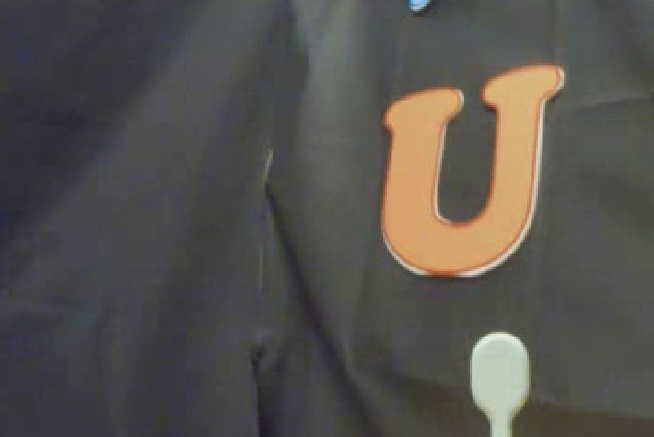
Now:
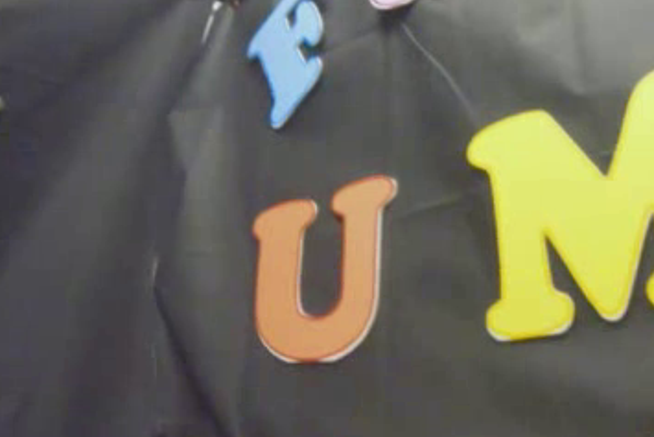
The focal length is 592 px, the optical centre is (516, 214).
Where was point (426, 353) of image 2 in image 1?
[588, 275]
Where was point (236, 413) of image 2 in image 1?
[349, 328]
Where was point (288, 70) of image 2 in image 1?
out of view
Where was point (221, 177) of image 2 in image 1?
[350, 64]
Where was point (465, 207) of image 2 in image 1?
[651, 106]
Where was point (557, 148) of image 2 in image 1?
out of view
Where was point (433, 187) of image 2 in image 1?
[611, 80]
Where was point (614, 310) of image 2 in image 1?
out of view
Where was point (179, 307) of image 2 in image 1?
[293, 206]
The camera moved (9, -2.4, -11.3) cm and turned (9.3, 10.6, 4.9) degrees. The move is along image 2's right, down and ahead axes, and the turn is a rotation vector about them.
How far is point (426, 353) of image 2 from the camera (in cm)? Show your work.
In image 1: (588, 275)
Lens distortion: too large to triangulate
Depth ~ 70.0 cm
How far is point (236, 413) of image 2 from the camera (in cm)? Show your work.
In image 1: (349, 328)
Lens distortion: too large to triangulate
Depth ~ 85.1 cm
